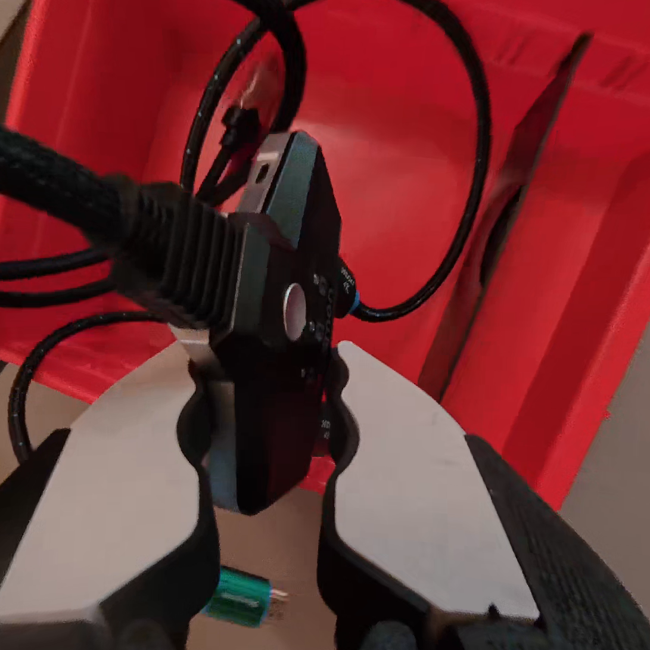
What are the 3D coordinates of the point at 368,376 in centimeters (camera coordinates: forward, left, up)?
(11.1, -0.9, -1.3)

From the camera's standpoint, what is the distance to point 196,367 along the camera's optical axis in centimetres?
10.9

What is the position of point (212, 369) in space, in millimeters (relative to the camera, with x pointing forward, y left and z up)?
(103, 25, -10)

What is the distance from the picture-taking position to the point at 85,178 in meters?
0.07

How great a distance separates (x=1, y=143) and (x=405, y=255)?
0.25m

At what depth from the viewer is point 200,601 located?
0.232ft

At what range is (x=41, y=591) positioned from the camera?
0.06 m

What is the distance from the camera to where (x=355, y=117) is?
0.973 ft

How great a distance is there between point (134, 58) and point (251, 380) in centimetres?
23.8

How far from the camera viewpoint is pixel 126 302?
0.978 ft

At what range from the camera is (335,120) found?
0.30 m

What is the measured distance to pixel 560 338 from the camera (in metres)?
0.28

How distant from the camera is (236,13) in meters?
0.26

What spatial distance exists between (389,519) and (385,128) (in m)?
0.26

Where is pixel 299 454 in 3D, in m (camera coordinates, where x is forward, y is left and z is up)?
(0.137, 0.008, -0.039)

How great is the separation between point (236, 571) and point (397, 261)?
212 mm
